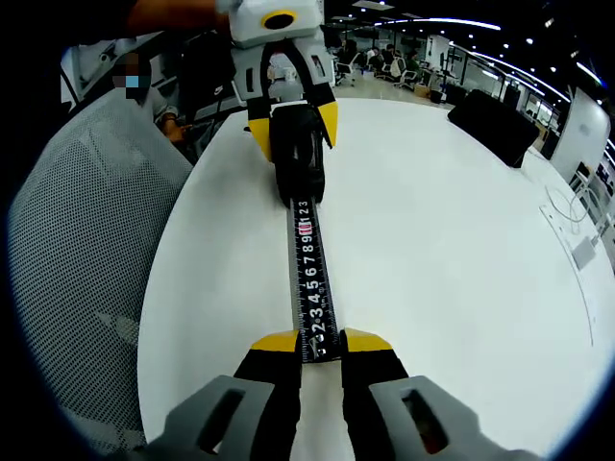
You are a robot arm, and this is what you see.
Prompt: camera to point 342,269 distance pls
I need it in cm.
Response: 15.6

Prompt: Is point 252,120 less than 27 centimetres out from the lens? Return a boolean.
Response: true

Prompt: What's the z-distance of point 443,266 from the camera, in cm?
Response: 15.1

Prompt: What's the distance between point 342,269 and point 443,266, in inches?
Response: 3.5

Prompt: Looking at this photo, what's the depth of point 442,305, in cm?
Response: 13.0

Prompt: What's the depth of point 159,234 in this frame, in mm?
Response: 211

